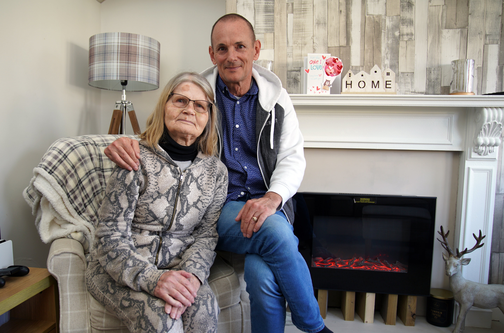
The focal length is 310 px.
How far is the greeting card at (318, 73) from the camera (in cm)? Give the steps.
Edge pixels: (317, 53), (316, 94)
Real size ≈ 24.2 cm
Apparent size = sqrt((317 - 316)^2 + (94 - 53)^2) = 41 px
Distance = focal length * real size / apparent size = 310 * 24.2 / 41 = 183.0 cm
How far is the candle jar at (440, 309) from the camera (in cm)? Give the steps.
Edge pixels: (440, 288), (440, 326)
Real size ≈ 22.6 cm
Apparent size = 326 - 288 = 38 px
Distance = focal length * real size / apparent size = 310 * 22.6 / 38 = 184.4 cm
